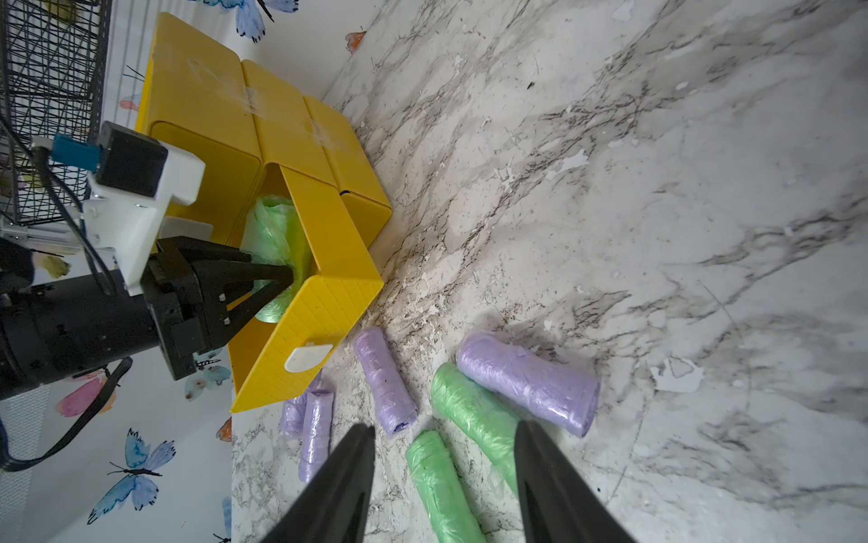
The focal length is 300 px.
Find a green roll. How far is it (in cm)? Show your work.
Position in the image: (432, 470)
Opposite edges: (422, 501), (460, 484)
Size in pixels = √((460 − 422)² + (501 − 484)²) = 42 px
Real size ≈ 3.5 cm
Depth = focal length × real size ÷ size in pixels = 300 × 3.5 ÷ 42 = 25.0 cm
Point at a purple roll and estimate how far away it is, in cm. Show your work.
Position in the image: (556, 391)
Opposite edges: (518, 403), (537, 357)
Size in pixels = √((537 − 518)² + (403 − 357)²) = 50 px
Real size ≈ 3.3 cm
Depth = focal length × real size ÷ size in pixels = 300 × 3.3 ÷ 50 = 19.8 cm
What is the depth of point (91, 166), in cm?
16.1
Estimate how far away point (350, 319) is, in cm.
27.6
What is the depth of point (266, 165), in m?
0.269
